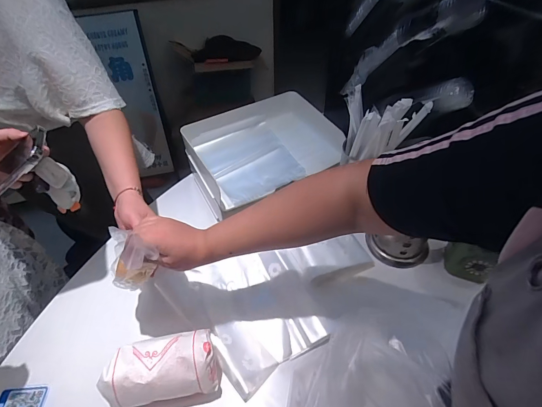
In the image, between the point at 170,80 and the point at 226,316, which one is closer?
the point at 226,316

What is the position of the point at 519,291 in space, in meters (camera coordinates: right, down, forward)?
(0.175, 0.061, 0.242)

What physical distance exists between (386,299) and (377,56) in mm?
454

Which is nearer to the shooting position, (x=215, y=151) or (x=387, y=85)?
(x=387, y=85)

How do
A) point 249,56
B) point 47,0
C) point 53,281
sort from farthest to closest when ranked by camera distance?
1. point 249,56
2. point 53,281
3. point 47,0

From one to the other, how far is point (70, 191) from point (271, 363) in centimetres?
45.2

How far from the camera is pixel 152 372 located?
462 millimetres

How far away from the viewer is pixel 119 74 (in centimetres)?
135.2

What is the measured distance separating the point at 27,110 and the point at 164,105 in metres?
1.01

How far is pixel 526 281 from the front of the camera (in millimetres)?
238

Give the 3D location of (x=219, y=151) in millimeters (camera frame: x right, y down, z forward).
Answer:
(-129, -129, 772)

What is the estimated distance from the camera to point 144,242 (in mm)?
404

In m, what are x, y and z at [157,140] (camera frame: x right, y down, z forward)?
(-0.603, -0.336, 1.633)

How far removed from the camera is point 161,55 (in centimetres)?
132.7

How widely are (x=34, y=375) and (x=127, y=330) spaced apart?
153mm

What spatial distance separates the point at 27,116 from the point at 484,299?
771 millimetres

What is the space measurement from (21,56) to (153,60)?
925mm

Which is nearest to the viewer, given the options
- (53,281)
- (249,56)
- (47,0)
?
(47,0)

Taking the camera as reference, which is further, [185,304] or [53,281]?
[53,281]

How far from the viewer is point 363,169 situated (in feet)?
1.22

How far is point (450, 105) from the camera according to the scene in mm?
531

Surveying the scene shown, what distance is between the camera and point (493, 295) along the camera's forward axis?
0.879 feet

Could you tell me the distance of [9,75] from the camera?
52.8cm
